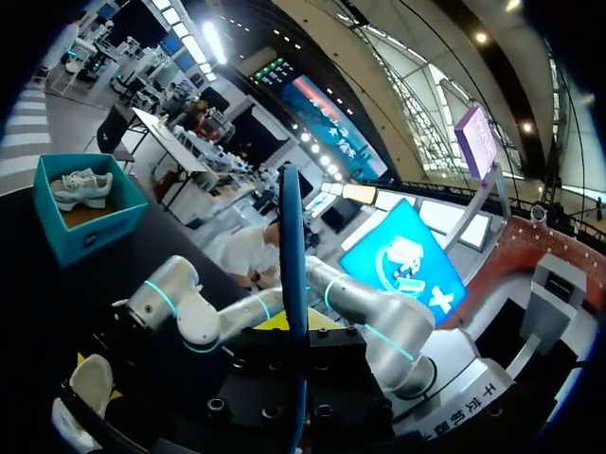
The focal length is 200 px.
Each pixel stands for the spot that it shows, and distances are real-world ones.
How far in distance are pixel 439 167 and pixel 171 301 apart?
6584 mm

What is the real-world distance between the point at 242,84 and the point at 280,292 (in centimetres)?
727.1

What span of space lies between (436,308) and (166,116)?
134.89 inches

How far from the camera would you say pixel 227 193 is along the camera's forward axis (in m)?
3.171

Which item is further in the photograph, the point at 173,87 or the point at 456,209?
the point at 173,87

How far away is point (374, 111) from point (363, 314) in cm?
622.7

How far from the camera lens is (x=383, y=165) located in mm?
5891

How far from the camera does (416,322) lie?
26.9 cm

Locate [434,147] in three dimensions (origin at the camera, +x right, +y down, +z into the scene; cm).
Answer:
(395.3, -251.7, 461.1)

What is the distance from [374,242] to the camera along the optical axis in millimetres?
1280

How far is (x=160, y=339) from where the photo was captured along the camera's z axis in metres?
0.386

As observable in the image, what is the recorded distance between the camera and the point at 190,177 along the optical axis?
2.041 metres

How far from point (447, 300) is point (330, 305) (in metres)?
1.337

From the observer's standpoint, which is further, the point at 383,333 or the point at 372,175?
the point at 372,175

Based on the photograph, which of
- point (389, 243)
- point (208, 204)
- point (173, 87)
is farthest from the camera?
point (173, 87)

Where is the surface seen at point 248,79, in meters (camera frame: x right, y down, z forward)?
(-1.789, -5.167, 5.209)

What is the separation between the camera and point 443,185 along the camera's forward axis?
12.711 feet

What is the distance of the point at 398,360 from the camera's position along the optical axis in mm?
250

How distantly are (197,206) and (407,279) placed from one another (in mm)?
2380

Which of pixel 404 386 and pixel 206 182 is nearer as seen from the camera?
pixel 404 386

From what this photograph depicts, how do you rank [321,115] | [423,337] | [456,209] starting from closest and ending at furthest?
[423,337] → [456,209] → [321,115]

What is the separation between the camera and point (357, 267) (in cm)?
130.1

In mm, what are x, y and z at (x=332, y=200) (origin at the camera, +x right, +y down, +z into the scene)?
(926, -896, 5771)
